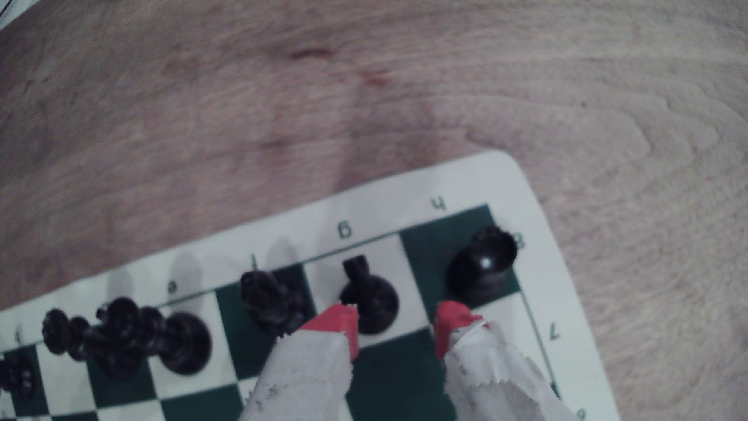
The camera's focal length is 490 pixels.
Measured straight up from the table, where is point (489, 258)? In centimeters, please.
~3.7 cm
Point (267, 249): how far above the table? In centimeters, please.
~0.0 cm
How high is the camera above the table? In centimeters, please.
~17.5 cm
